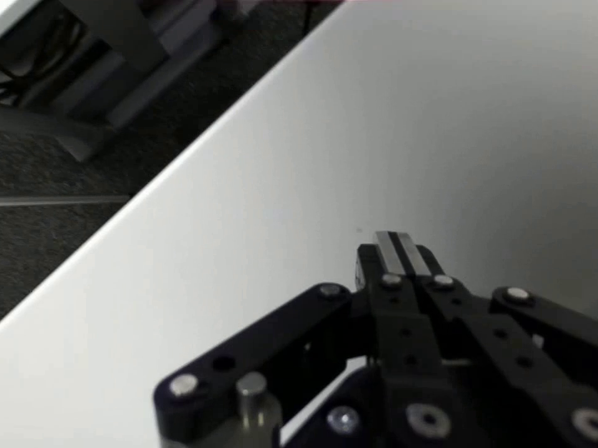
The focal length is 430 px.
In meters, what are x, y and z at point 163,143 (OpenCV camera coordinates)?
(-0.334, -0.199, 1.048)

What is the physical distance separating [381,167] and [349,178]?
0.02 m

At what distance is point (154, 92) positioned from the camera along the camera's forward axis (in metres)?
0.99

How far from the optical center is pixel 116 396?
0.27 m

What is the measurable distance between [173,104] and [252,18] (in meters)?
0.28

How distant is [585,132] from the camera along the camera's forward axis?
29.6cm

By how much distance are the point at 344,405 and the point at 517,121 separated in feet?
0.89

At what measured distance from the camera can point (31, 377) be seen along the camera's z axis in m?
0.26

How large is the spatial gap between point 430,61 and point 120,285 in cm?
24.5

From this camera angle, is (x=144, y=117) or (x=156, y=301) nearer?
(x=156, y=301)

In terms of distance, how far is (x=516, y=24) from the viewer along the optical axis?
0.931 ft

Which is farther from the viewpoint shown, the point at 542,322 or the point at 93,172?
the point at 93,172

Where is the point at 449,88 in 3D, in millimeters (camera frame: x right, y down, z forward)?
(99, -89, 281)

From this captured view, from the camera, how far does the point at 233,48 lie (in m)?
1.04

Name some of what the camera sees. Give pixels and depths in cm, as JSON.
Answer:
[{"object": "counter", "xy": [253, 205], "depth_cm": 27.3}]

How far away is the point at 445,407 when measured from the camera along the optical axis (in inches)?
2.95

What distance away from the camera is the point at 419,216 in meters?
0.28

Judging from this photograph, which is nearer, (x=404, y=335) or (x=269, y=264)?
(x=404, y=335)
